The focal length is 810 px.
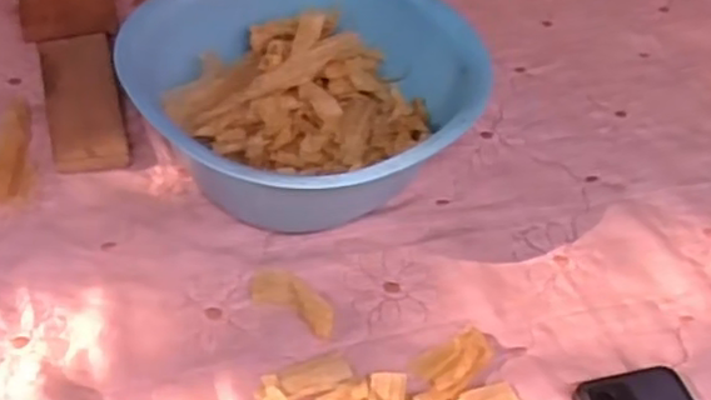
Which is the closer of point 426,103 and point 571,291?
point 571,291

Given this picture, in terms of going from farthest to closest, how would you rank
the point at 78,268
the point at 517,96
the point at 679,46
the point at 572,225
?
the point at 679,46, the point at 517,96, the point at 572,225, the point at 78,268

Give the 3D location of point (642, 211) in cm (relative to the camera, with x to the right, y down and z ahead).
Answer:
(23.6, 1.0, 68.3)

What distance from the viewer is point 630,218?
67.7 cm

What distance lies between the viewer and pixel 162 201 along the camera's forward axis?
64.0cm

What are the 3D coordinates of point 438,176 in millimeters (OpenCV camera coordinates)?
(70, -20, 689)

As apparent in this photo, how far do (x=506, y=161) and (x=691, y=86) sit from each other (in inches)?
8.78

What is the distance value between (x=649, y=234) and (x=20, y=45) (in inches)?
23.00

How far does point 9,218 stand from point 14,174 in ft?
0.146

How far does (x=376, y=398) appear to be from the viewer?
1.761 ft

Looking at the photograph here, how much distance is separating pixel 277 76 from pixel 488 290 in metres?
0.244

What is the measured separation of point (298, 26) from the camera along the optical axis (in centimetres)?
68.9

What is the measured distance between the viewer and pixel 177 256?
60.9 centimetres

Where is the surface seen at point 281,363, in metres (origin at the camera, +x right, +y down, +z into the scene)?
(-0.052, 0.114, 0.561)

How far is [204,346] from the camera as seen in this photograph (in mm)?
561

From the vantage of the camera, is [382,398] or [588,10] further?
[588,10]

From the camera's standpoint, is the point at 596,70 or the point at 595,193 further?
the point at 596,70

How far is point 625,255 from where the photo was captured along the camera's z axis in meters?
0.653

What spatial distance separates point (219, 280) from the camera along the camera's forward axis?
23.43 inches

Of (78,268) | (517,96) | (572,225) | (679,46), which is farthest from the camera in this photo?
(679,46)

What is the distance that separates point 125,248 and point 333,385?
196 millimetres

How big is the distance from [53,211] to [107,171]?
5.6 centimetres

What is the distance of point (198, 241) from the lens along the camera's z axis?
0.617 metres
